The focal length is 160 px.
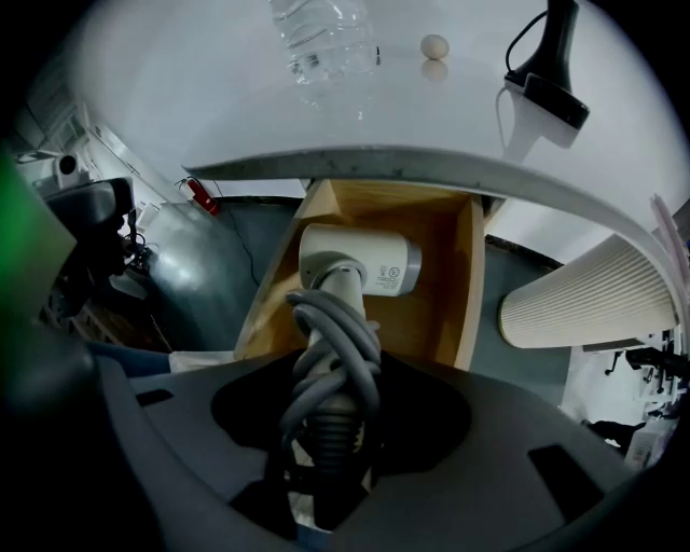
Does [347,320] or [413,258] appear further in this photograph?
[413,258]

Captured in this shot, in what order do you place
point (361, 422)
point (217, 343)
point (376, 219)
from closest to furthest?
point (361, 422)
point (376, 219)
point (217, 343)

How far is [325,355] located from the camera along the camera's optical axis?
8.3 cm

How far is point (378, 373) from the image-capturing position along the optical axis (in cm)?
8.2

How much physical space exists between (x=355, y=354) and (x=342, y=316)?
21 millimetres

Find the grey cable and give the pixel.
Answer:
(325, 335)

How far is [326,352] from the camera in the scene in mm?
83

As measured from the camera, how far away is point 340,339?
8.1 cm

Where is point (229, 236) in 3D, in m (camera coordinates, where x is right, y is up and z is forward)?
(-1.077, 0.356, 1.327)

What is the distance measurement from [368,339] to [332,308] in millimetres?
26

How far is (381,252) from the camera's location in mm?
133

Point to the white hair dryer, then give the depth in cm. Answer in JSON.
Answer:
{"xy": [361, 262], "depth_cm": 13.3}

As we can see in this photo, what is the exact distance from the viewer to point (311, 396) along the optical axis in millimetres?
67

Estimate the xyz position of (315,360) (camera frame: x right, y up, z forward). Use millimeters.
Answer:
(-15, -47, 82)

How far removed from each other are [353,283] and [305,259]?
4.5 cm

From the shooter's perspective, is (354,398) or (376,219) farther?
(376,219)

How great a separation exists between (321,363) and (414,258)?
0.11 metres

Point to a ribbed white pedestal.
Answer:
(582,301)

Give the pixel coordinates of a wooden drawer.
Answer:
[458,268]

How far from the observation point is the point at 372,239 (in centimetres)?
13.3

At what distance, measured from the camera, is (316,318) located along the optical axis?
0.09 metres
